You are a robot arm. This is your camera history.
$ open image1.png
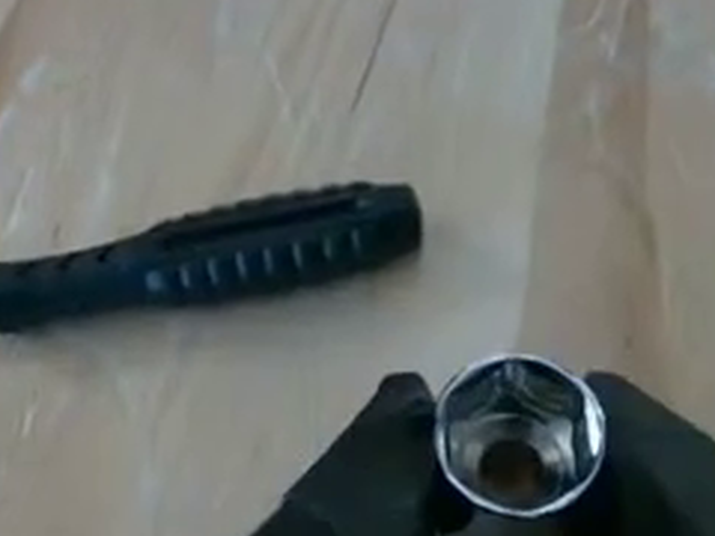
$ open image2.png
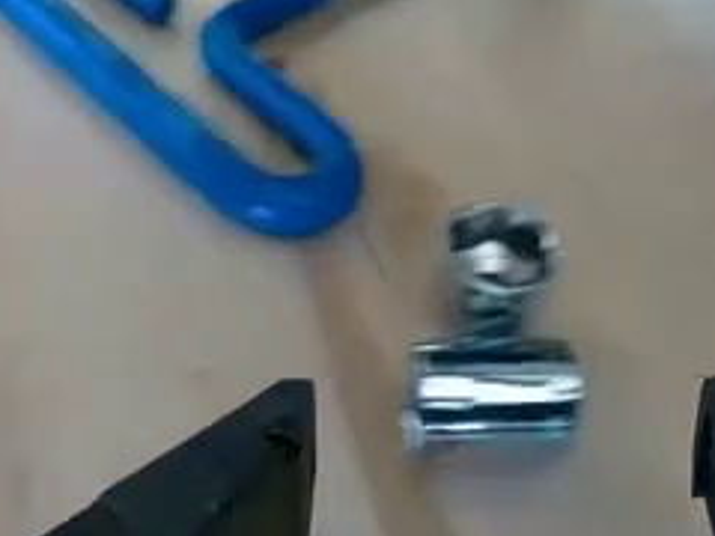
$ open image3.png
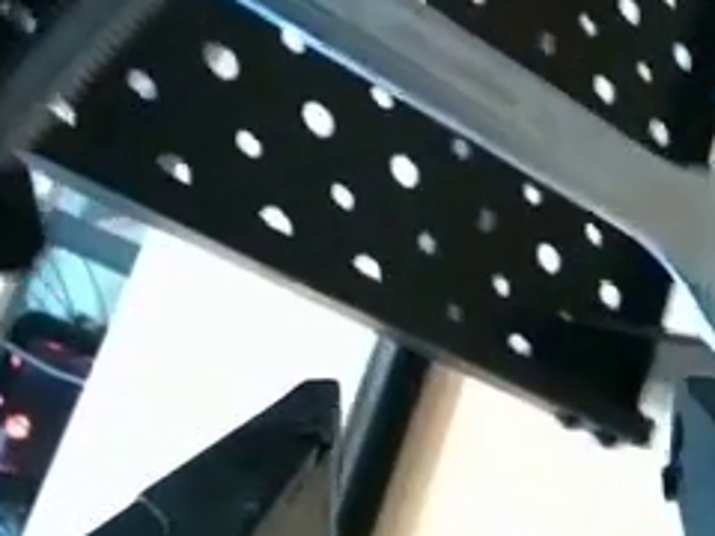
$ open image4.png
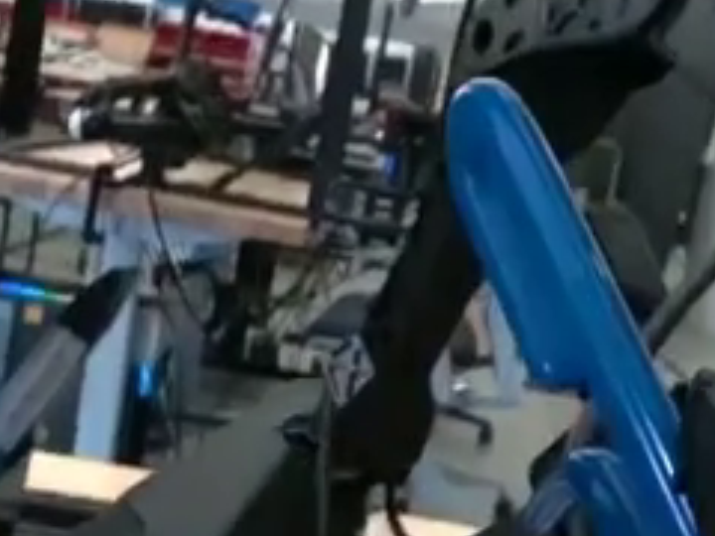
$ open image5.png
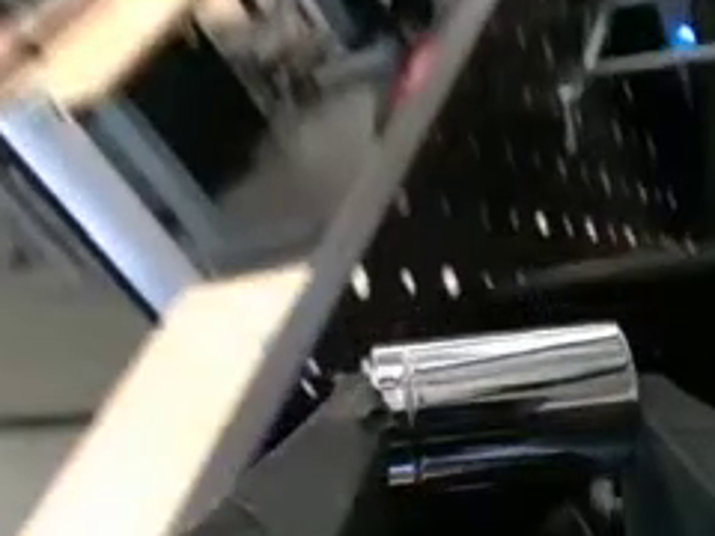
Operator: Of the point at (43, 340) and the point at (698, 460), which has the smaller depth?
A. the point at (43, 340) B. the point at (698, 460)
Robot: B
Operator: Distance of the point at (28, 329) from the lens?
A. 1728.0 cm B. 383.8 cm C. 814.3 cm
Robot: B
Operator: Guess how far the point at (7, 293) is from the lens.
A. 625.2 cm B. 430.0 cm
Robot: B
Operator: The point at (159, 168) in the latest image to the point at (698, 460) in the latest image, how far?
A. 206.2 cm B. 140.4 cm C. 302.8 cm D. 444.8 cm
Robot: C
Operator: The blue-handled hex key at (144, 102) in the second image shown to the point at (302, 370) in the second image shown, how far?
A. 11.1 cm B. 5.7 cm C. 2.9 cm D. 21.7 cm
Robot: B
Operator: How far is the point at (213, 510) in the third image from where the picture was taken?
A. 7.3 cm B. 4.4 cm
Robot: A
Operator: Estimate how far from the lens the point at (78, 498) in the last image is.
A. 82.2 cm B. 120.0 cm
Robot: B
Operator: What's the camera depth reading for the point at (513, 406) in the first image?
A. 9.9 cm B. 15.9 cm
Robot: A
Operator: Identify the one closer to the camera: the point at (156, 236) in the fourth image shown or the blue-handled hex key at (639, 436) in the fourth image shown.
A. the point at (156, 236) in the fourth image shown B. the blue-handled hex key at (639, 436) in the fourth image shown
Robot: B
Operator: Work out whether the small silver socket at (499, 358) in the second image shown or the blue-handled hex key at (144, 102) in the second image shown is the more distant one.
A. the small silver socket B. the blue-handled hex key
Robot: B
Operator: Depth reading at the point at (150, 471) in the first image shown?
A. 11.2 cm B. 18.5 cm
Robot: A
